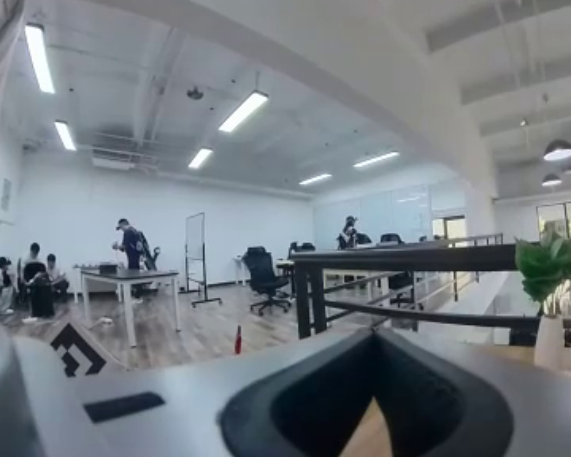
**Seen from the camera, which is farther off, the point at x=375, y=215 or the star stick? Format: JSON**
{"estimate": null}

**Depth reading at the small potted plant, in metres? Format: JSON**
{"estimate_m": 0.22}

